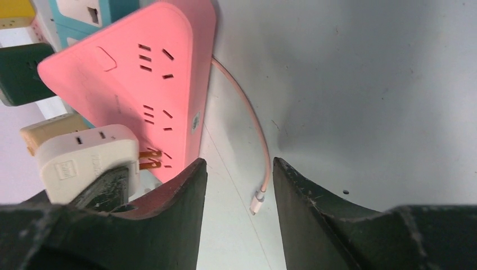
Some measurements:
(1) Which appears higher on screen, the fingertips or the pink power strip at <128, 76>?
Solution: the pink power strip at <128, 76>
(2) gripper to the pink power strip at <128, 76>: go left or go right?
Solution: left
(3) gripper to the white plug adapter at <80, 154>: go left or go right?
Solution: left
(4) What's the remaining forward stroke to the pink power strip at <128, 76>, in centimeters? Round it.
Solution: 4 cm
